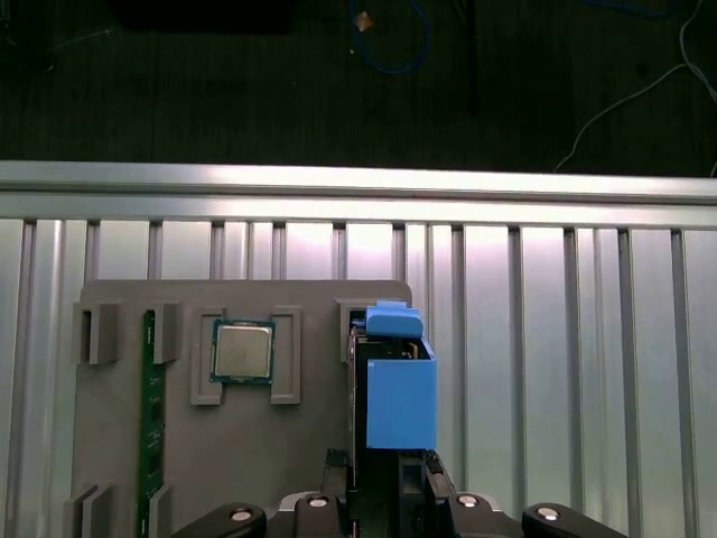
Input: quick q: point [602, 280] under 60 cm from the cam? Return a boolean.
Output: True
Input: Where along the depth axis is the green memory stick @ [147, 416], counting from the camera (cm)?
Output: 24.9 cm, roughly.
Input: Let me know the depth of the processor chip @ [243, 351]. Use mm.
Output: That's 263 mm.
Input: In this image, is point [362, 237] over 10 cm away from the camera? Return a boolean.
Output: True
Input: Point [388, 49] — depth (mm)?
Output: About 1142 mm.
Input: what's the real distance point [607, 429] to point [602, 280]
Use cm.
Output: approx 10.0 cm
